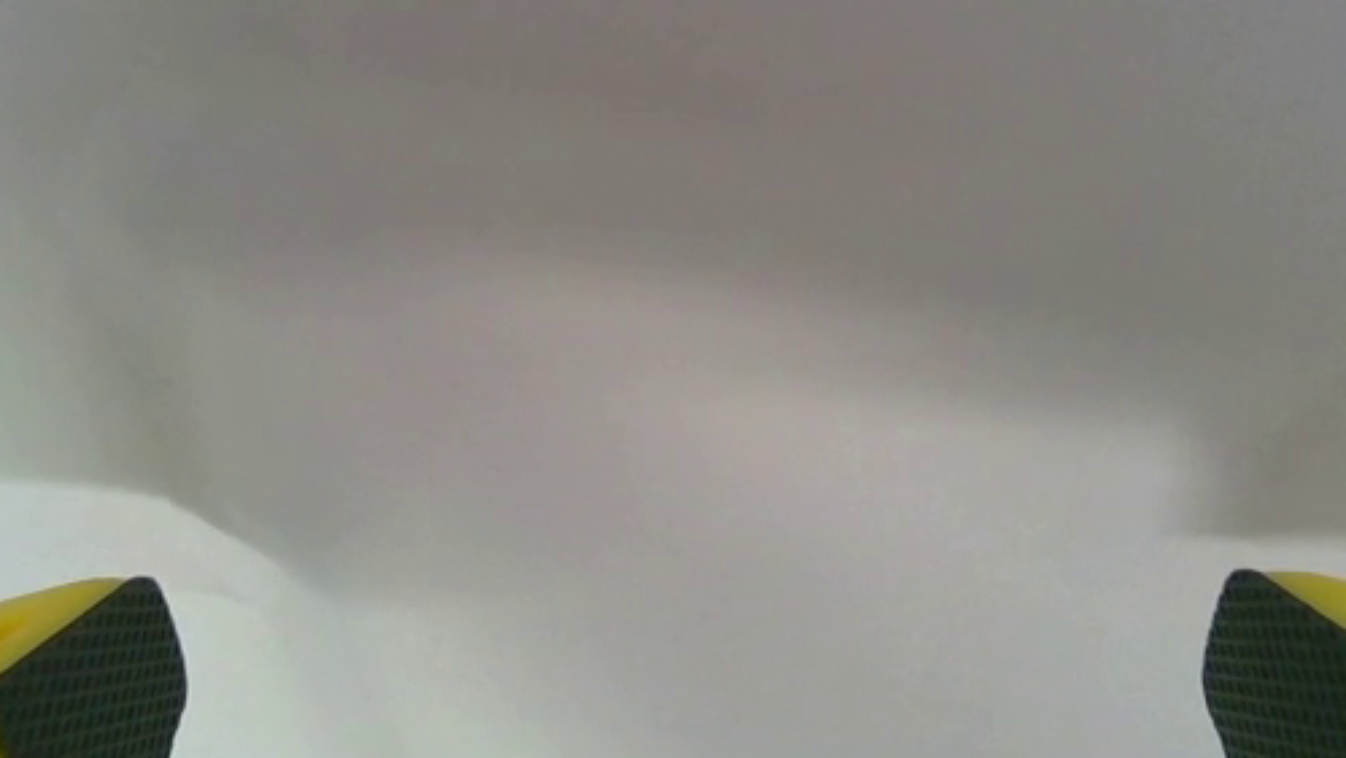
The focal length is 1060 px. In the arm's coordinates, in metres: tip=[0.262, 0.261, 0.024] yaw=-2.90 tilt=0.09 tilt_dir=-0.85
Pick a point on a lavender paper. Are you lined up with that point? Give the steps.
Lavender paper: at (689, 120)
Where the gripper would land: (697, 524)
Error right in the picture ≈ -0.001 m
Error up in the picture ≈ 0.042 m
Picture right, in the arm's axes = (cos(yaw), sin(yaw)) = (cos(-2.90), sin(-2.90)) = (-0.971, -0.239)
Picture up, in the arm's axes = (-sin(yaw), cos(yaw)) = (0.239, -0.971)
Move = error right × picture right + error up × picture up = -0.001 × (-0.971, -0.239) + 0.042 × (0.239, -0.971) = (0.011, -0.041) m
Goal = tip + move = (0.262, 0.261) + (0.011, -0.041) = (0.273, 0.220) m
Length of the move = √(0.011² + (-0.041)²) = 0.042 m
Lined up (within 0.02 m)? 0.042 ≥ 0.02, so no
